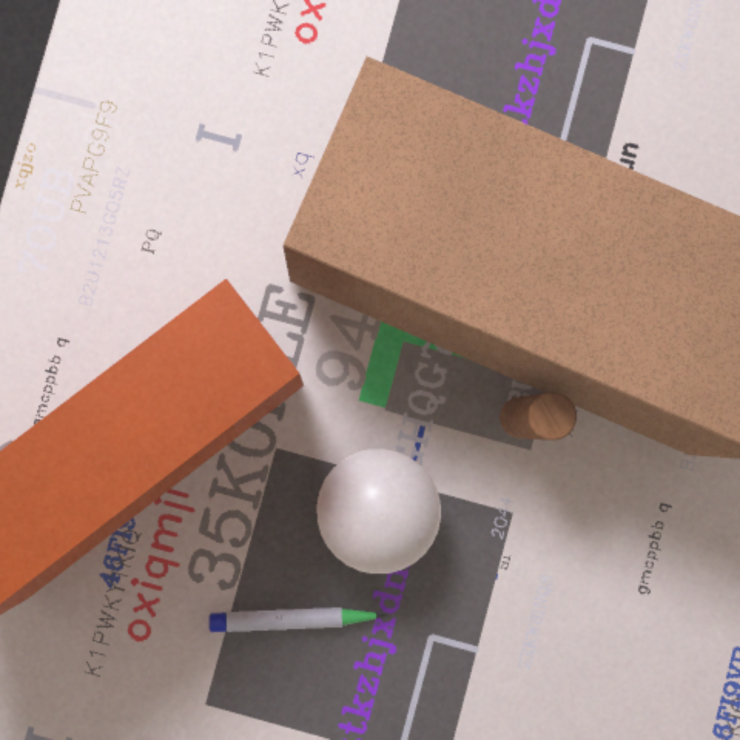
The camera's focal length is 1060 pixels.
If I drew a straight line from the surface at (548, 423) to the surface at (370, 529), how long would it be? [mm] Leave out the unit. 104
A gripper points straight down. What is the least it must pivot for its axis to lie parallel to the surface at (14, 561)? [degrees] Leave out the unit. 90
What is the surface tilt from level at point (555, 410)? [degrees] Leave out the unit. 0
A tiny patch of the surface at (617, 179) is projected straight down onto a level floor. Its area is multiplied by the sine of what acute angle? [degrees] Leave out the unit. 90
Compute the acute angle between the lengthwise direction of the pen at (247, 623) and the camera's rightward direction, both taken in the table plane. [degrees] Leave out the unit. 3
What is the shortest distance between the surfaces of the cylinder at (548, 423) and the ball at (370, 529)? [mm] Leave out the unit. 52
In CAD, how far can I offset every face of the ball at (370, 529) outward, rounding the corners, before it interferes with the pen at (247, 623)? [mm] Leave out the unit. 31
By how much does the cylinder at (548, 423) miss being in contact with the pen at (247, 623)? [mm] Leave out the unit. 123
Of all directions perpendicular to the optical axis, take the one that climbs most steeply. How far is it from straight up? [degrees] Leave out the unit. 86
